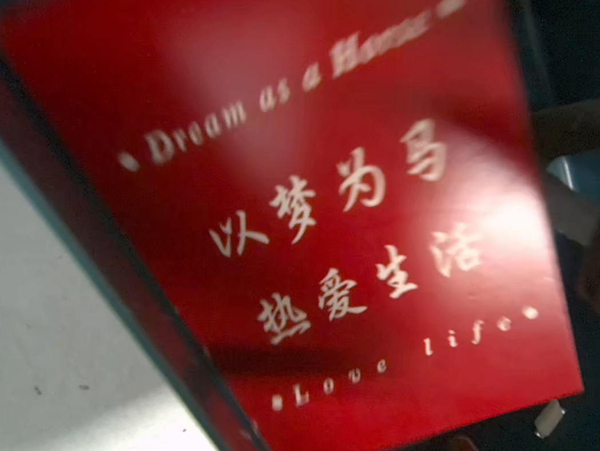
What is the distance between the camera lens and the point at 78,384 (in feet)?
0.36

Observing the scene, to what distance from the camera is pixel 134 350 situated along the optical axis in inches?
4.51

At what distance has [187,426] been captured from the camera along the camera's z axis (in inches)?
4.79

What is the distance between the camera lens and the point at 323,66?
82 mm
